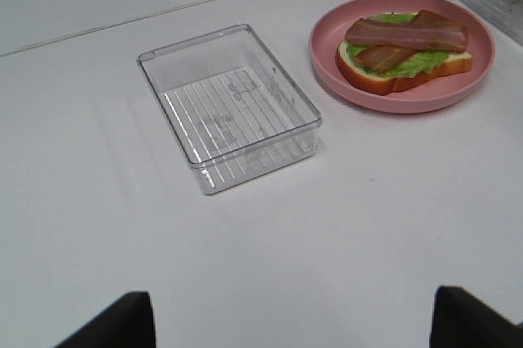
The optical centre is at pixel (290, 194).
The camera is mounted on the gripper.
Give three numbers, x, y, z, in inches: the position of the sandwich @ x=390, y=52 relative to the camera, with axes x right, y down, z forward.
(4.4, -6.2, 21.5)
